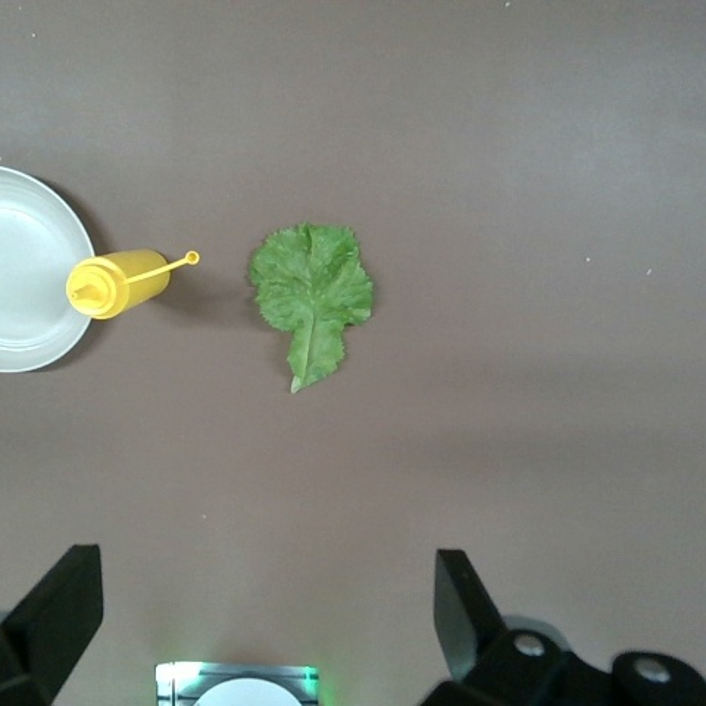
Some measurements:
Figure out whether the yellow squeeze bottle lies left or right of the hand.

left

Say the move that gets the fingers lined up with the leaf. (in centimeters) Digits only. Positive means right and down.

[+2, -8]

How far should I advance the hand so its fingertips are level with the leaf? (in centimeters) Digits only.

40

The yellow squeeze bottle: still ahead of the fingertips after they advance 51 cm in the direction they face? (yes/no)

No

